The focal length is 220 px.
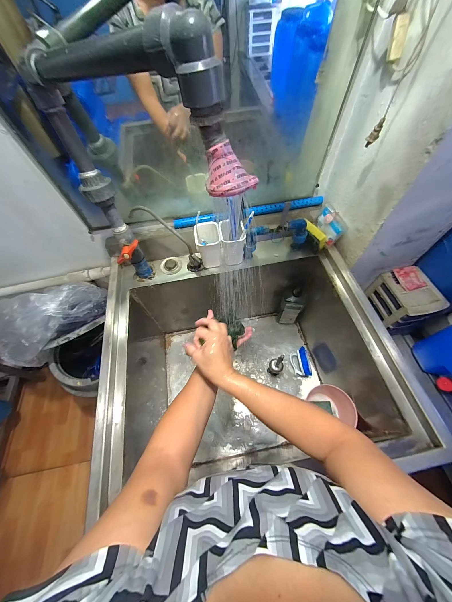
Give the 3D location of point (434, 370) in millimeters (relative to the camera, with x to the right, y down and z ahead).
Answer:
(667, 222, 705)

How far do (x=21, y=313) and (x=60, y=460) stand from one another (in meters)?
1.115

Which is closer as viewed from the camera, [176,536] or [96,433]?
[176,536]

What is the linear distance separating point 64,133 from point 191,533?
2.144 ft

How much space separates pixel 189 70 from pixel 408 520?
469 mm

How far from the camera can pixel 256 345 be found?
3.280 feet

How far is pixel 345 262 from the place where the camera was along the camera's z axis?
2.282 feet

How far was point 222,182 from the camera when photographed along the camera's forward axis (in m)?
0.274

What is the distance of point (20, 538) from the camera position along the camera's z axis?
1.086 m

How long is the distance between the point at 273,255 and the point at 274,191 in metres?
0.200

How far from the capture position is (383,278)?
760mm

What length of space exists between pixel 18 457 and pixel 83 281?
1.246 m

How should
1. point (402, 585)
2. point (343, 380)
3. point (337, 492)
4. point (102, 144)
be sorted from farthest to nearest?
point (343, 380)
point (102, 144)
point (337, 492)
point (402, 585)

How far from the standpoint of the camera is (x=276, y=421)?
1.171ft

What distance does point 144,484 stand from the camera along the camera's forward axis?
26.8cm

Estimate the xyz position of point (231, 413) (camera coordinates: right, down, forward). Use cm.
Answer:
(2.2, 43.9, 85.7)

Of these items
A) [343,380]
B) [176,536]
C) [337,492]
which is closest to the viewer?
[176,536]

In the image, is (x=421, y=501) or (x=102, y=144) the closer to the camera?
(x=421, y=501)

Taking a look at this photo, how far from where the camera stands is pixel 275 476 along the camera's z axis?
11.69 inches

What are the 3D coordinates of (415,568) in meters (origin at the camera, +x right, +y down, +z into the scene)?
(0.140, 0.197, 0.163)

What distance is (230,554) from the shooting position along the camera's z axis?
0.191 m

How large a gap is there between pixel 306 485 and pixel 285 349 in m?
0.745
